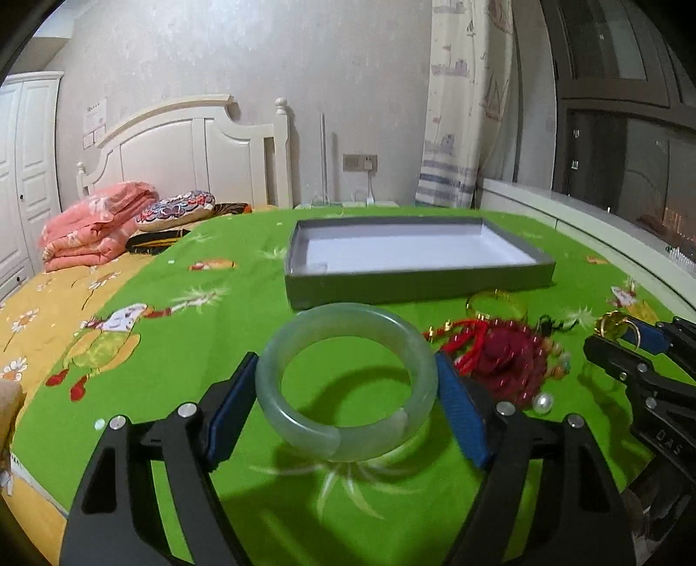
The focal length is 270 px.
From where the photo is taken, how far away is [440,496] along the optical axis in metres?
0.09

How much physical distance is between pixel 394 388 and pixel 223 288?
0.635 ft

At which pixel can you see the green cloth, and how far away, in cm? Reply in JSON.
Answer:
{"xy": [174, 348], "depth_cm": 17.4}

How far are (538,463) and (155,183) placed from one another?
1.71 m

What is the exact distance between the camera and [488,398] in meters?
0.07

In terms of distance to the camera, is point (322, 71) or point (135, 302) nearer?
point (135, 302)

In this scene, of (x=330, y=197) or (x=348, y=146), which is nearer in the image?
(x=348, y=146)

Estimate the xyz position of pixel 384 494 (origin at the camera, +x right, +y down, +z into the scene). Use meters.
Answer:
(0.016, 0.092, 0.092)

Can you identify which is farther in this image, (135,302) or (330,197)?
(330,197)

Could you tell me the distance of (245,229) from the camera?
1.434ft

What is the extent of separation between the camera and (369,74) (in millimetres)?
1006

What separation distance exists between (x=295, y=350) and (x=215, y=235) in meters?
0.37

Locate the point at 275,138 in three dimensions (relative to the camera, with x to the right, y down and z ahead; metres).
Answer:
(-0.342, -0.701, 1.103)

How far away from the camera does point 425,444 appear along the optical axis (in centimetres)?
11.4

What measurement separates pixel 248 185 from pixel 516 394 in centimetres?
136.9

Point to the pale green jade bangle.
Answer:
(346,381)

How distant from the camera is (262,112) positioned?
1.07m

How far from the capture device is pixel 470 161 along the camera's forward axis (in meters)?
0.75

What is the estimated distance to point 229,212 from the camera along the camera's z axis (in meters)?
1.04
